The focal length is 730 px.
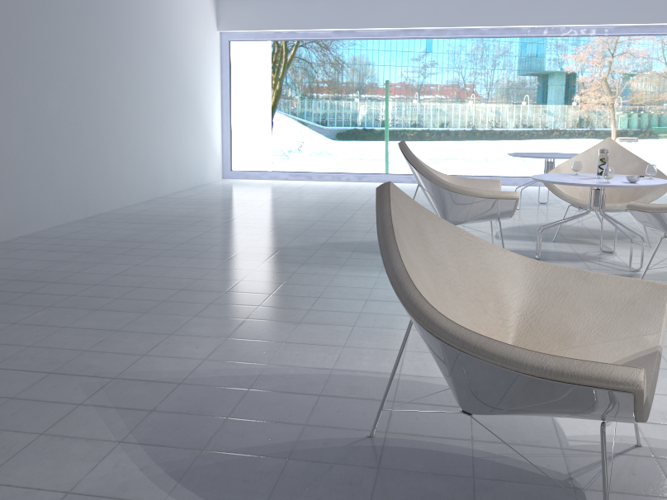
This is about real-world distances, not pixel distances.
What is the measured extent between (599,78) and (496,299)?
31.5ft

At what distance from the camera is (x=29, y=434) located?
2146 mm

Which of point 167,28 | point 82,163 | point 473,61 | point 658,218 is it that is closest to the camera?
point 658,218

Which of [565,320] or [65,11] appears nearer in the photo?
[565,320]

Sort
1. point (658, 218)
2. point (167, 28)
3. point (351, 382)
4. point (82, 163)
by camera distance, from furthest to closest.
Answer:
1. point (167, 28)
2. point (82, 163)
3. point (658, 218)
4. point (351, 382)

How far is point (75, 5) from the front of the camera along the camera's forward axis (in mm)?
6126

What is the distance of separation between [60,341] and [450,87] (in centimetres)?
907

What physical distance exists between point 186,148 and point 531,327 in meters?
7.22

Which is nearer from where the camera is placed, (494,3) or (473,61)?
(494,3)

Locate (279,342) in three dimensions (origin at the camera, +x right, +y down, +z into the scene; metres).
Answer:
(-0.23, 0.39, 3.04)

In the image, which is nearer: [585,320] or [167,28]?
[585,320]

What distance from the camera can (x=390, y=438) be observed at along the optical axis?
217cm

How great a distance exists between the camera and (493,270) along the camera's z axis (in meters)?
2.22

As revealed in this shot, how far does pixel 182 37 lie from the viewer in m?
8.53

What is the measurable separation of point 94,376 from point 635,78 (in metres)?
10.0

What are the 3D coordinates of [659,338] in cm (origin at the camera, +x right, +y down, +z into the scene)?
(88, 24, 201)

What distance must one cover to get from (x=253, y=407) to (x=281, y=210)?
4.75 meters

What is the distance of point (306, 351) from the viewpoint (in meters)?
2.94

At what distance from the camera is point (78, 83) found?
6.23m

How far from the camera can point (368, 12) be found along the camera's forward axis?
9.40 meters

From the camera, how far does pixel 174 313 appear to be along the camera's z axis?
3.44 m

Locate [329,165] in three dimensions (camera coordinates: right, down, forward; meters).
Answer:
(-0.06, -1.35, 11.65)

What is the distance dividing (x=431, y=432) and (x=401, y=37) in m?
8.07
